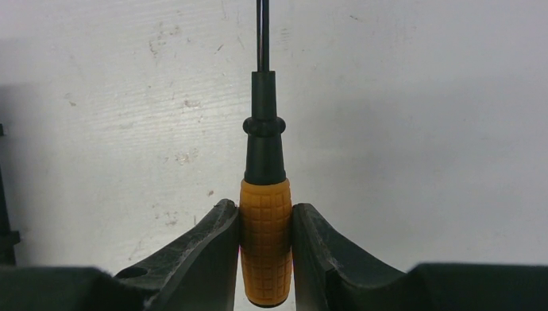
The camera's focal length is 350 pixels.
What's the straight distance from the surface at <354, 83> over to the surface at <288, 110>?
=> About 5.5 cm
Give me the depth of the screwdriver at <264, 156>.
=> About 13.0 cm
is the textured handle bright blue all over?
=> no, it's orange-yellow
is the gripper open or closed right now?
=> it's closed around the handle of a tool.
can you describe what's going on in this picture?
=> two dark gripper fingers are holding a tool with an orange-yellow textured handle, a black collar and a thin dark shaft pointing up the frame. behind it is a pale, greyish-white surface with scuffs and small marks. part of something black shows at the left edge.
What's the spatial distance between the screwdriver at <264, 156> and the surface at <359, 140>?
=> About 16.2 cm
